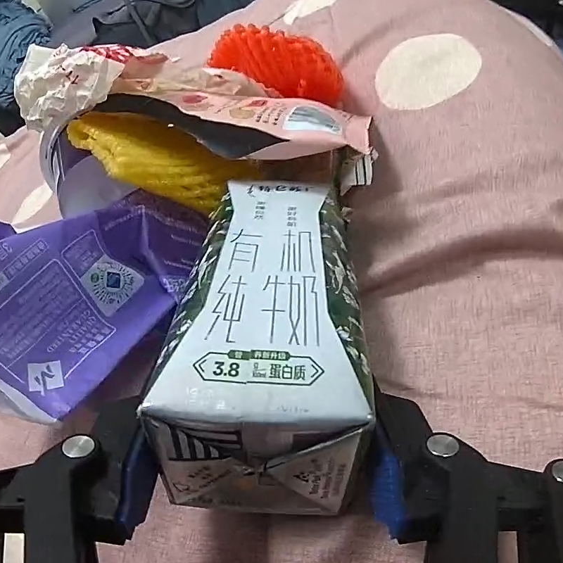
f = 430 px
### Is the width of the milk carton @ [274, 324] under 60 mm?
Yes

### Please say whether the pink spotted cover @ [499, 226] appears left or right of the milk carton @ [274, 324] in the photo.
right

### If you start at the milk carton @ [274, 324] and move toward the pink spotted cover @ [499, 226] in the picture, do you go down or up?
up

